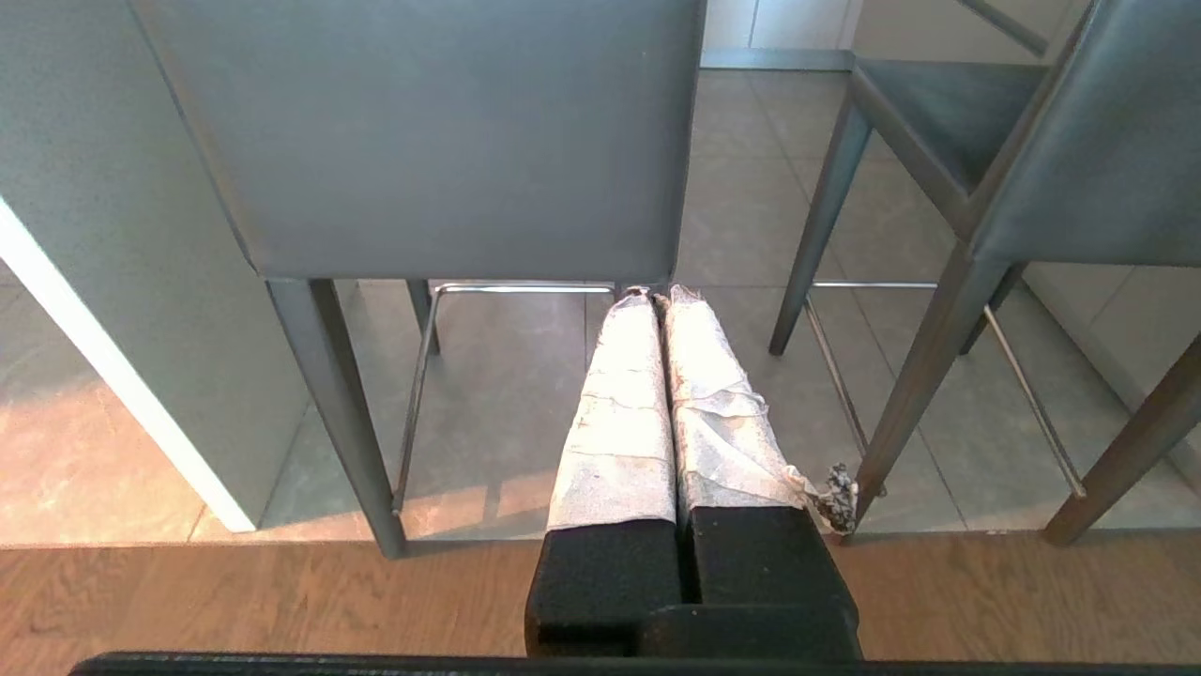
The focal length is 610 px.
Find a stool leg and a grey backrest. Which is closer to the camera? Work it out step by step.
Stool leg: pixel (1165, 419), depth ~ 74.1 cm
Grey backrest: pixel (439, 137), depth ~ 43.0 cm
Comparison: 43.0 < 74.1
Closer: grey backrest
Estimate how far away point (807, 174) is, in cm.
170.9
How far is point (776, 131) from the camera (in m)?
1.887
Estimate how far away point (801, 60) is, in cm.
218.1
